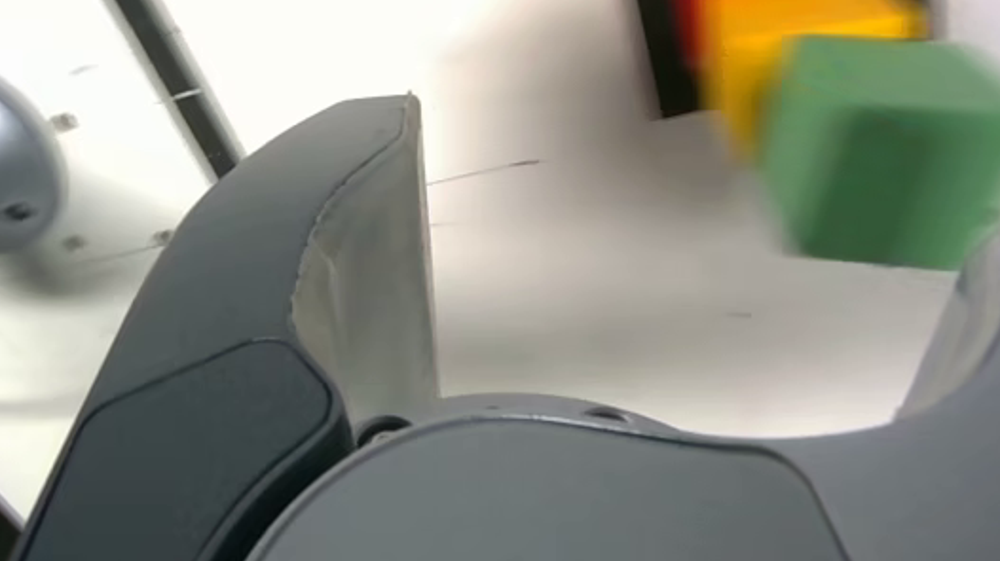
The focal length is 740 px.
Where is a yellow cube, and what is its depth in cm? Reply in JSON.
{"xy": [752, 19], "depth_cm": 19.7}
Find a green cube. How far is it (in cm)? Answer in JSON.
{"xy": [892, 152], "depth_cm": 15.4}
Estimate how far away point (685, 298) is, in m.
0.329
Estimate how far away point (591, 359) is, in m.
0.356
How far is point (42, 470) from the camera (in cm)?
47.7
